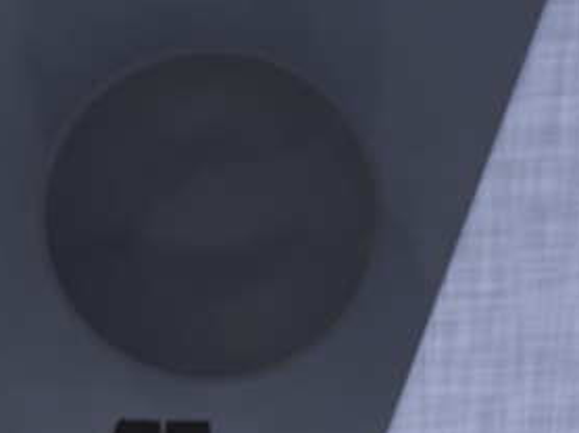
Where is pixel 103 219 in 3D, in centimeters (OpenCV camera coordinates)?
(-7.1, 0.1, 28.2)

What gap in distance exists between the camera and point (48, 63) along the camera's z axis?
276 millimetres

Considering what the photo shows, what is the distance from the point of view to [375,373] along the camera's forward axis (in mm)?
319

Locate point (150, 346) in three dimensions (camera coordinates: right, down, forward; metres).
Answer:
(-0.052, 0.049, 0.280)

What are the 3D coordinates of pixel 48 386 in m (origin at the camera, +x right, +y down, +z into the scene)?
(-0.100, 0.070, 0.302)

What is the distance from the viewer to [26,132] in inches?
11.03

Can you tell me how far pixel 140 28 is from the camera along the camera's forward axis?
0.278 meters

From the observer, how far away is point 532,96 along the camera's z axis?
305 mm

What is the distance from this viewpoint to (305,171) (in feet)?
0.948

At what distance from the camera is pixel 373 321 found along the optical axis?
1.029 ft

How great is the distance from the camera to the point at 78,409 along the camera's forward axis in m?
0.306

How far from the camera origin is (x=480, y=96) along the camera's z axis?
29.9cm
